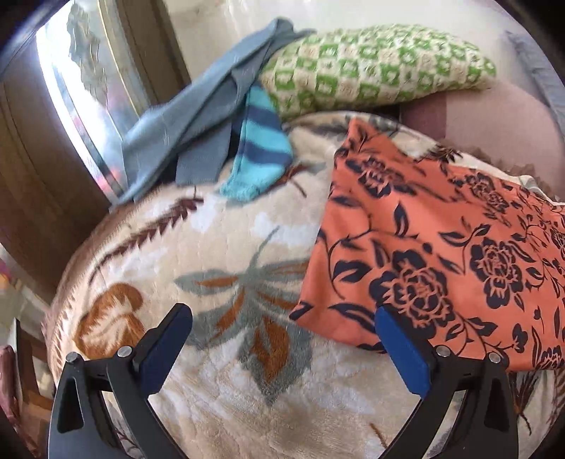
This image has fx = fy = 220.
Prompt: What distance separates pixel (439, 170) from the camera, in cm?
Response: Close to 22.5 cm.

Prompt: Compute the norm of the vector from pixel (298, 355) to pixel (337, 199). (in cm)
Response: It comes to 13.3 cm.

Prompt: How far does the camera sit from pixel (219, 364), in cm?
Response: 14.6 cm.

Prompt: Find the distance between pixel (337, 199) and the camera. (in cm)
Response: Maybe 18.5 cm.

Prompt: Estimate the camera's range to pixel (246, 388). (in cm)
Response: Estimated at 12.9 cm.

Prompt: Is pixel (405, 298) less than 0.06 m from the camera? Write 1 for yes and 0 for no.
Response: 0

